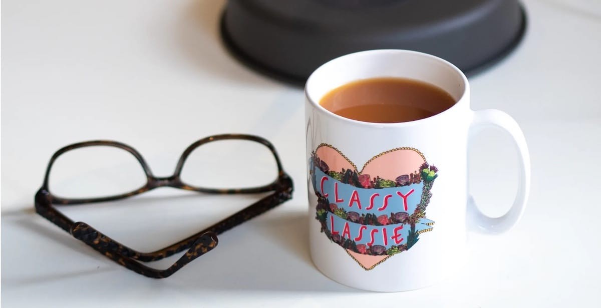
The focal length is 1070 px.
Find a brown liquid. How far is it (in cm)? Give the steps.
Location: (387, 100)
Opposite edges: (319, 103), (454, 99)
Size in pixels = sqrt((454 - 319)^2 + (103 - 99)^2) = 135 px
True size: about 6.8 cm
Depth = focal length * true size / size in pixels = 1070 * 6.8 / 135 = 53.9 cm
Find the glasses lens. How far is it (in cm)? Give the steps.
Location: (229, 165)
Opposite edges: (183, 168), (276, 164)
Size in pixels = sqrt((276 - 183)^2 + (168 - 164)^2) = 93 px
True size: about 5.7 cm
Depth = focal length * true size / size in pixels = 1070 * 5.7 / 93 = 65.6 cm
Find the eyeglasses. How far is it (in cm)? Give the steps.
Location: (152, 183)
Opposite edges: (38, 214), (292, 188)
Size in pixels = sqrt((292 - 38)^2 + (214 - 188)^2) = 255 px
True size: about 14.1 cm
Depth = focal length * true size / size in pixels = 1070 * 14.1 / 255 = 59.2 cm
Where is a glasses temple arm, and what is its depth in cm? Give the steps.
Location: (192, 239)
Opposite edges: (73, 236), (289, 198)
Size in pixels = sqrt((289 - 73)^2 + (236 - 198)^2) = 219 px
True size: about 12.0 cm
Depth = focal length * true size / size in pixels = 1070 * 12.0 / 219 = 58.6 cm
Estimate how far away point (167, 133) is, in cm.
68.5
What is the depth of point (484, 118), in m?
0.514
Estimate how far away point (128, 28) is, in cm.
82.9
